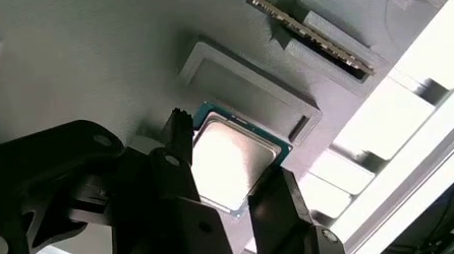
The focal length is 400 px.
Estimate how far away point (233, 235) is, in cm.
21.1
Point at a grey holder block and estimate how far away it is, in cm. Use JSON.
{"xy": [216, 72], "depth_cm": 15.6}
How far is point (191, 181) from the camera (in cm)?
11.4
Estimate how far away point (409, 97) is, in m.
0.177
